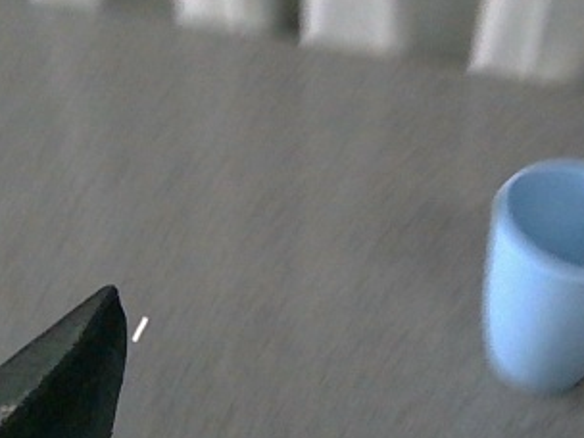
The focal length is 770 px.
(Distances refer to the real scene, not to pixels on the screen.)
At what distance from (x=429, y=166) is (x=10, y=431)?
476 mm

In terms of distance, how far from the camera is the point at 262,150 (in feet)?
1.802

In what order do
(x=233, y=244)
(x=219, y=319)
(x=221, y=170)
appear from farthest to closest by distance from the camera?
(x=221, y=170) → (x=233, y=244) → (x=219, y=319)

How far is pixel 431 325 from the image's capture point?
16.87 inches

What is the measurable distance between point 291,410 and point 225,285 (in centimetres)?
9.2

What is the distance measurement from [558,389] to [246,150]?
268 millimetres

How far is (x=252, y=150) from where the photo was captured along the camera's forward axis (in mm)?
549

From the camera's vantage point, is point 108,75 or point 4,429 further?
point 108,75

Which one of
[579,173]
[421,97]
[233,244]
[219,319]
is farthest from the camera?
[421,97]

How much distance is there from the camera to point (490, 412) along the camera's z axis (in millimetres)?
388

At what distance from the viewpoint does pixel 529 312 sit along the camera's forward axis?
0.349m

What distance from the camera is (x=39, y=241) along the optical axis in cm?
48.6

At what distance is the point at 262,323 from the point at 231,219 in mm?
88

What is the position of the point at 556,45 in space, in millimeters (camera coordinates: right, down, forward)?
(215, -141, 599)

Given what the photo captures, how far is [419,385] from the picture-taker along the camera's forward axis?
0.400 meters

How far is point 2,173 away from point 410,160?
27.8cm

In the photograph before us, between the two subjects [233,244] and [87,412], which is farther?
[233,244]

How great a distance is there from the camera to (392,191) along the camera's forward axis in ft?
1.687

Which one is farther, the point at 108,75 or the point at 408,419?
the point at 108,75

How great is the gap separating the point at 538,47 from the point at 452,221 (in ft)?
0.667

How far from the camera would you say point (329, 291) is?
0.449 m

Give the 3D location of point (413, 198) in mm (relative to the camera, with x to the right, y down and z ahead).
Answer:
(82, -14, 507)

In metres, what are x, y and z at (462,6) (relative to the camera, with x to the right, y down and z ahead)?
(0.142, -0.178, 0.621)
